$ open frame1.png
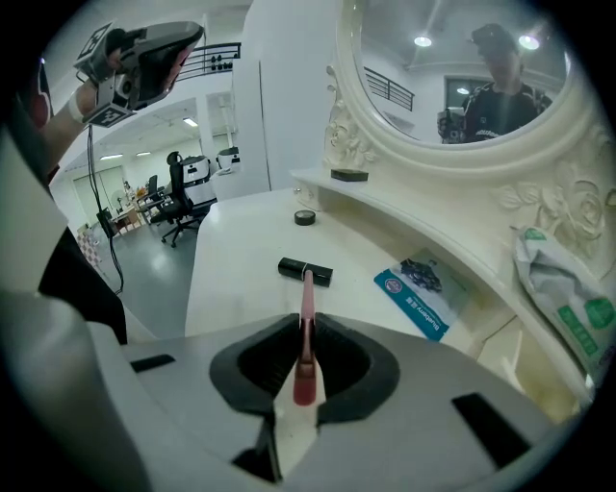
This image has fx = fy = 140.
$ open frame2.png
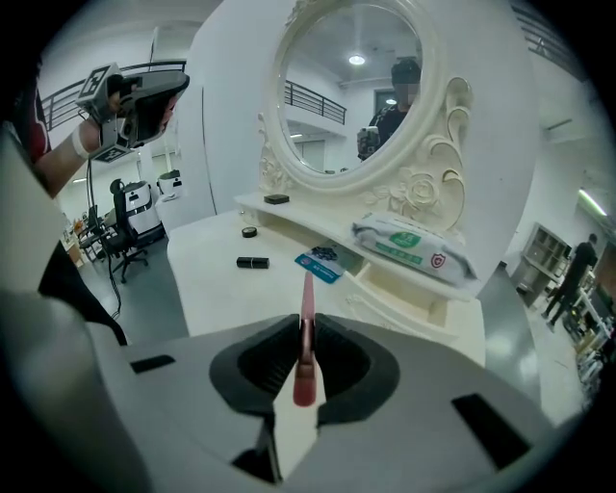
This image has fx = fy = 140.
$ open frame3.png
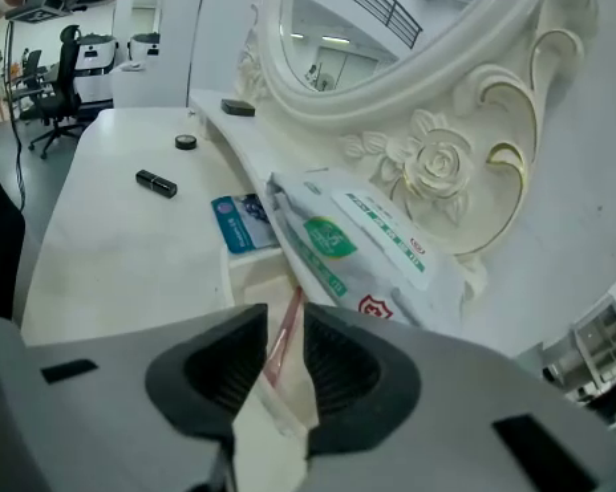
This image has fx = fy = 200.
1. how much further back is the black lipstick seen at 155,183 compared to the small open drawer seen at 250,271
Looks like 6.2 centimeters.
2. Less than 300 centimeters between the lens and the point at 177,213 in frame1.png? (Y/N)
Y
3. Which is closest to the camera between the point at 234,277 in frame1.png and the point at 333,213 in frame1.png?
Looks like the point at 234,277 in frame1.png.
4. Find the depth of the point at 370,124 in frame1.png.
Roughly 24.3 centimeters from the viewpoint.
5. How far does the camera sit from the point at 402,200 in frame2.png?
The point at 402,200 in frame2.png sits about 25.7 centimeters away.
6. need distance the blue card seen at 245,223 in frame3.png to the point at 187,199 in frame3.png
The distance is about 10.2 centimeters.
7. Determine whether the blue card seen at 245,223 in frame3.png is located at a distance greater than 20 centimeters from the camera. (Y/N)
Y
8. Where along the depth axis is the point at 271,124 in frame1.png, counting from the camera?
It's roughly 111.0 centimeters from the lens.
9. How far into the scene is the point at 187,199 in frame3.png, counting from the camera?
About 27.3 centimeters from the camera.
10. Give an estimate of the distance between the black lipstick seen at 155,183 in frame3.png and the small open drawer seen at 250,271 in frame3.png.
22.0 centimeters
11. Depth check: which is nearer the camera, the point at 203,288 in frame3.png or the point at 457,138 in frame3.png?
The point at 457,138 in frame3.png, it seems.
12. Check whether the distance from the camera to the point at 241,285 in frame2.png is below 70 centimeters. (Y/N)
Y
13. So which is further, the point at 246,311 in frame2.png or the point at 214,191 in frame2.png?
The point at 214,191 in frame2.png is further away.
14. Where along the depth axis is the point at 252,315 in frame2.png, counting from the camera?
Maybe 21.8 centimeters.
